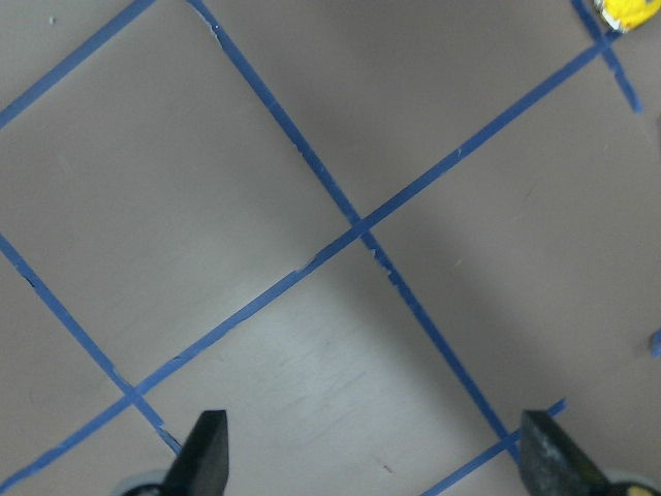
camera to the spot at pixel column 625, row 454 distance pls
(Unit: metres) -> 0.449 metres
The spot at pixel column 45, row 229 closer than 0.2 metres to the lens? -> No
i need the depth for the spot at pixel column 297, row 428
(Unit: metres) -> 0.429 metres
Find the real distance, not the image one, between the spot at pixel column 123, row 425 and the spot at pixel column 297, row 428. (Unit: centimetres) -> 15.3 centimetres
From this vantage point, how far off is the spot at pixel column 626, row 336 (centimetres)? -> 43.0 centimetres
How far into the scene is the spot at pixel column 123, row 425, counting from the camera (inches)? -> 16.5 inches
